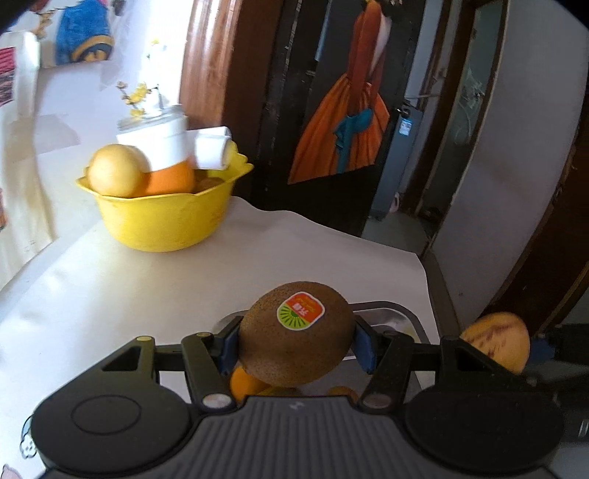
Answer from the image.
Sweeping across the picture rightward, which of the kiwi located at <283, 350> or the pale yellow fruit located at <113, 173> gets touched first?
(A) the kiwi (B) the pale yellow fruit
(B)
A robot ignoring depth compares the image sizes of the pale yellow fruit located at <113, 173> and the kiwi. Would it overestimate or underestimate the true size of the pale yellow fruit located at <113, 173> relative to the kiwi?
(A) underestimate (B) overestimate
(A)
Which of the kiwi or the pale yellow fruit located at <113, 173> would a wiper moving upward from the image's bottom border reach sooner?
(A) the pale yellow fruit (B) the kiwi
(B)
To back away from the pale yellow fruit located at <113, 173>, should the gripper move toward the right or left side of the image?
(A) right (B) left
(A)
